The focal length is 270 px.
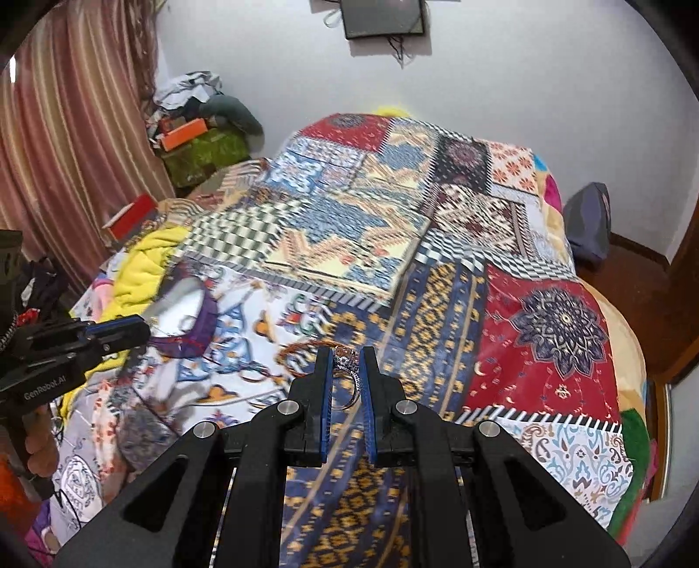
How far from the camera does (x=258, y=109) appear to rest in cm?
138.7

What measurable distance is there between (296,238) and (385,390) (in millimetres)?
272

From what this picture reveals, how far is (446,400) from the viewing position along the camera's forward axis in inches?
7.83

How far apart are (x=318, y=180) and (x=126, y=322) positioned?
21.05 inches

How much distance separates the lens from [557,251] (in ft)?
1.227

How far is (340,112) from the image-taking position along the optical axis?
127.0cm

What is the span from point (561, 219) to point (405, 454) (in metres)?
0.699

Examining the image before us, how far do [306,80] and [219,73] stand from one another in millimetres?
657

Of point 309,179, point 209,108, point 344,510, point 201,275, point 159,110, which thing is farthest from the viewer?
point 159,110

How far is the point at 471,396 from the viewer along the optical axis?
0.188 metres

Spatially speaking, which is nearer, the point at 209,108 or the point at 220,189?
the point at 220,189

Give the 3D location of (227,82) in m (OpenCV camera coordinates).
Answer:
(-0.737, -1.347, 1.263)

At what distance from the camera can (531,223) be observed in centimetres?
44.3

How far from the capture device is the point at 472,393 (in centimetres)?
19.0

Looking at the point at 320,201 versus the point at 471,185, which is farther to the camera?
the point at 471,185

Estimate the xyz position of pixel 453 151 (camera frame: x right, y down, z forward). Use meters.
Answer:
(0.278, -0.340, 0.563)

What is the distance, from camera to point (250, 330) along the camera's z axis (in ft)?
0.885
